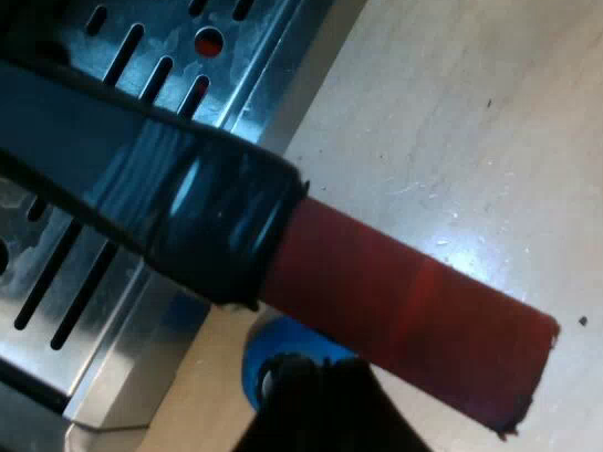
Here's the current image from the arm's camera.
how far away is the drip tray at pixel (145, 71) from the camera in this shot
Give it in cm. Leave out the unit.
25.8
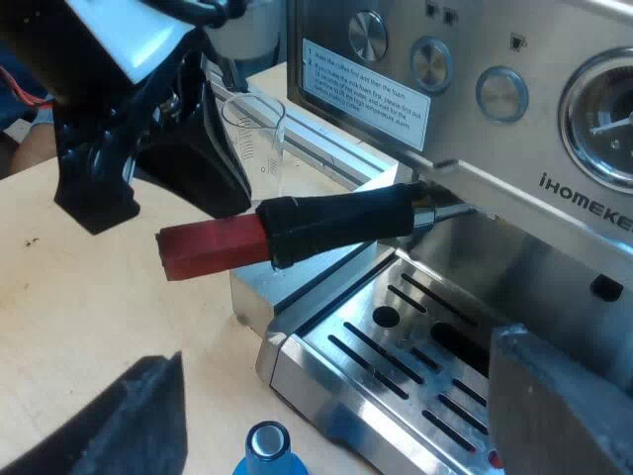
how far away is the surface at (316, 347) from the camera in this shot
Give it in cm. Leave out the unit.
39.8
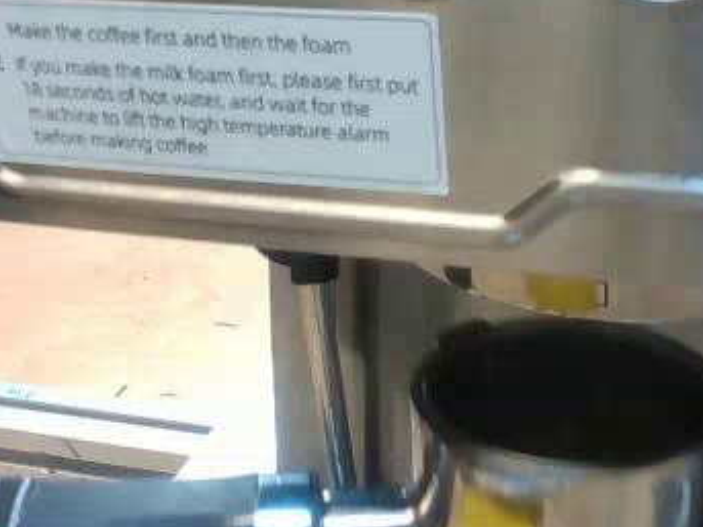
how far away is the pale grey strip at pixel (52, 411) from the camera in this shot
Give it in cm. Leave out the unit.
51.2
